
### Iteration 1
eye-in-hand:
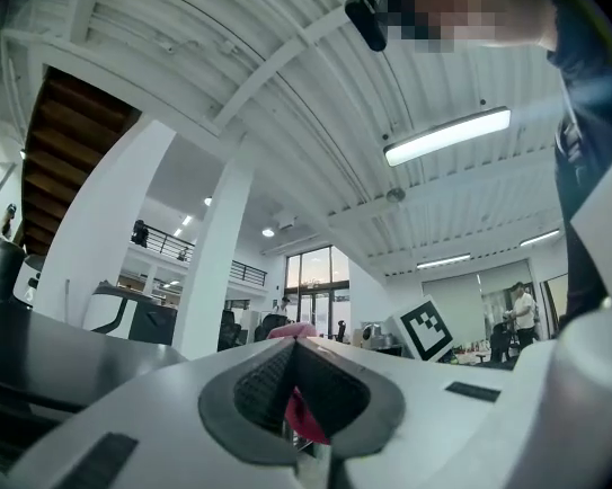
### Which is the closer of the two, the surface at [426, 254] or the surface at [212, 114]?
the surface at [212, 114]

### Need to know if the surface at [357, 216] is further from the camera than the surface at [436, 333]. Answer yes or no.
yes

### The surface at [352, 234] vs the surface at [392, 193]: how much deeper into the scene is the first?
1.54m

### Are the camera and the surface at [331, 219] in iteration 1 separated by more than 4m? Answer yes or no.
no


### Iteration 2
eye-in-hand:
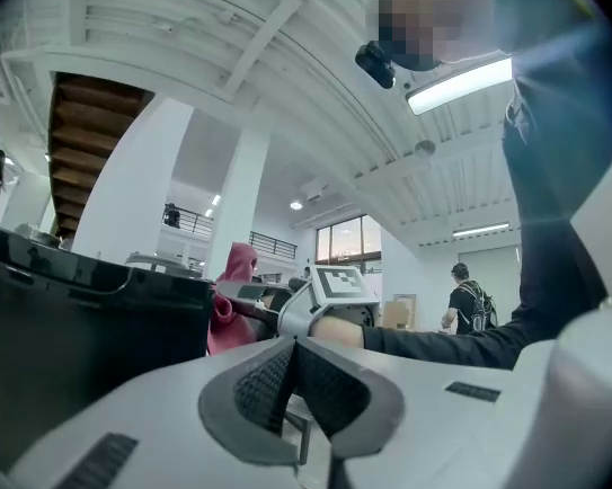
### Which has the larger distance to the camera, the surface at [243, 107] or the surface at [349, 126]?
the surface at [349, 126]


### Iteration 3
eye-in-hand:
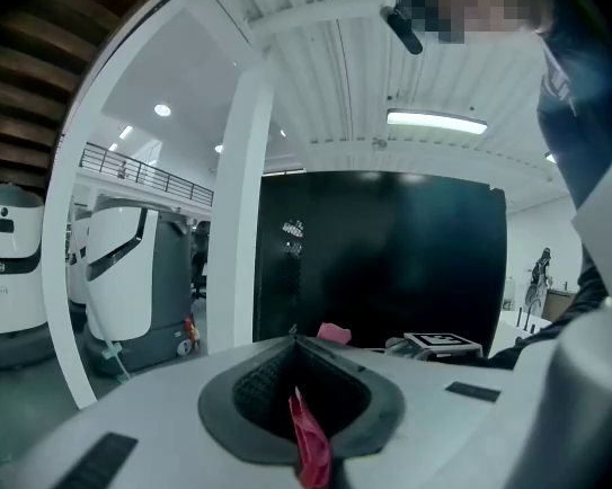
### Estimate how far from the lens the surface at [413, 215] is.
0.21m

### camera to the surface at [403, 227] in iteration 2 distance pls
3.65m

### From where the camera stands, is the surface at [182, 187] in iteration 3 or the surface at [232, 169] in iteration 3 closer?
the surface at [232, 169] in iteration 3

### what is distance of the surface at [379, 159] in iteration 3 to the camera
2.97m

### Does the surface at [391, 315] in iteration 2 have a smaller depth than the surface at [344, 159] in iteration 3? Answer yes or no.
no

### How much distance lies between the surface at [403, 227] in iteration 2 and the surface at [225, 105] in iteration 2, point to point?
3.91m

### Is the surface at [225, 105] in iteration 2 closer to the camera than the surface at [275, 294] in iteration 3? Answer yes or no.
no

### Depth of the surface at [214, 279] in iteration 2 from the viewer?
0.87m

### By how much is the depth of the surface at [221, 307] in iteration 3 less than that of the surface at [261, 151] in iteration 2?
0.29m

